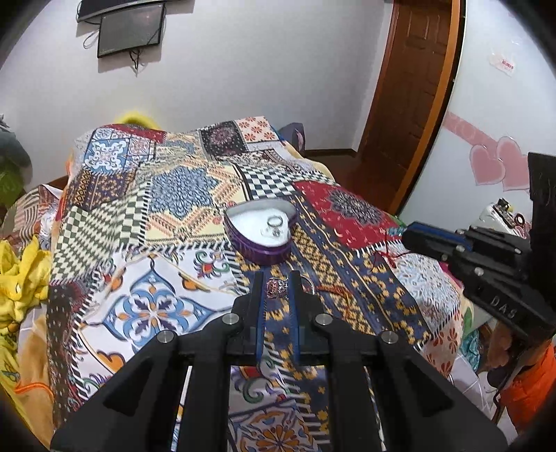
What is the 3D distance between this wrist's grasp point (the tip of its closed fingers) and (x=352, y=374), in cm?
8.5

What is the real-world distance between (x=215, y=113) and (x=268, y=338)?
1.461 meters

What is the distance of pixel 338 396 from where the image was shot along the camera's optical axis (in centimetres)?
4.3

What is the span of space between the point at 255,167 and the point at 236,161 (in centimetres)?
20.5

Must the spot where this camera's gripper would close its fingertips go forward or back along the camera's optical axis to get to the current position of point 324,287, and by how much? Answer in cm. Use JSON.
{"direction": "forward", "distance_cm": 10.5}

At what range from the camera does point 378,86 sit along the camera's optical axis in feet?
5.252

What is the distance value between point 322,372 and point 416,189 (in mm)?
1245

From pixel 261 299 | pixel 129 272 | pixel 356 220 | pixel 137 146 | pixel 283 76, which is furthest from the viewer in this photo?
pixel 283 76

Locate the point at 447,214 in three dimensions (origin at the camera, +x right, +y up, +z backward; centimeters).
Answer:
(91.0, 5.4, -88.8)

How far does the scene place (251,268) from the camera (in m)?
0.258

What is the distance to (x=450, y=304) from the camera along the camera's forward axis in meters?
0.226

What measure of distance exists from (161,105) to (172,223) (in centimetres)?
122.2

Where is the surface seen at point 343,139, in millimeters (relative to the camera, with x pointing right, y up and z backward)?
(673, 883, -2039)

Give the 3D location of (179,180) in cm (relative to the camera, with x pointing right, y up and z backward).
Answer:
(-17.6, 7.8, -34.3)

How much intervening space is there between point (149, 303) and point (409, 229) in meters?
0.235

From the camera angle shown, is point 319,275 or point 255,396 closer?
point 255,396

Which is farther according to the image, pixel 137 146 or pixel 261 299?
pixel 137 146

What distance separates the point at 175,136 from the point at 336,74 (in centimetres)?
151.6

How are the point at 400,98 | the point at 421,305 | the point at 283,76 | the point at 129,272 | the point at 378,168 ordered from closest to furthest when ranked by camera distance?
the point at 129,272 → the point at 421,305 → the point at 283,76 → the point at 400,98 → the point at 378,168

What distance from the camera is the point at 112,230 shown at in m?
0.245

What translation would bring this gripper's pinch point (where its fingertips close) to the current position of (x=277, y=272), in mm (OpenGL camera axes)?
(-1, -23, -120)

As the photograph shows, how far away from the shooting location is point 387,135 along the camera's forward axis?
5.593 ft

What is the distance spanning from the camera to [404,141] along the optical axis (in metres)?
1.552

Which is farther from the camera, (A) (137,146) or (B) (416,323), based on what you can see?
(A) (137,146)

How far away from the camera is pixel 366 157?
201.5 cm

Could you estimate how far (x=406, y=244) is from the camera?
0.147 meters

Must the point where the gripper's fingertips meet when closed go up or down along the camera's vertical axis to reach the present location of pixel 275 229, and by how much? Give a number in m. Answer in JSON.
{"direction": "up", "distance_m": 0.028}
